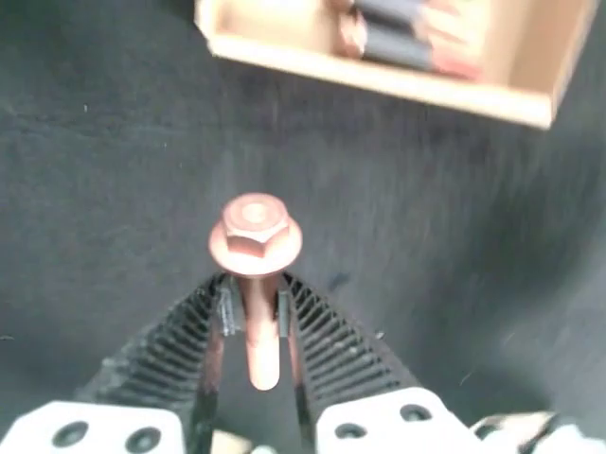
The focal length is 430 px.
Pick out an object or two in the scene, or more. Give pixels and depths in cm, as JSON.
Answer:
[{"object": "copper bolt", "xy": [254, 248], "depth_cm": 10.2}]

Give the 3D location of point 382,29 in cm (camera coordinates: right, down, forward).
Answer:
(3.3, -8.4, 18.5)

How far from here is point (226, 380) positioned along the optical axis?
0.855ft

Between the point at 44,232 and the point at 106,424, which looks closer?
the point at 106,424

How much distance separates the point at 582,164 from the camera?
8.78 inches

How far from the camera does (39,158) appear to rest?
0.21m

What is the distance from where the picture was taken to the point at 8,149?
0.21 metres

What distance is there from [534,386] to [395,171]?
0.17 meters

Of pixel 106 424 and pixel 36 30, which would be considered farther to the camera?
pixel 36 30

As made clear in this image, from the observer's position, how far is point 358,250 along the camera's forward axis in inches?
9.21

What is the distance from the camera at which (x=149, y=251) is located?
0.749ft

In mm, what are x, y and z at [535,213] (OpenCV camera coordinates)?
(124, -7, 232)

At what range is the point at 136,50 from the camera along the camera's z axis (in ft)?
0.64

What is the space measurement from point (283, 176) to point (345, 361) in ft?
0.46

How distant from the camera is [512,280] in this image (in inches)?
9.66

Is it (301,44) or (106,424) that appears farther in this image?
(301,44)

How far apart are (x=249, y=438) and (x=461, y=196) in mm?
199

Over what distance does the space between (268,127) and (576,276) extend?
194mm
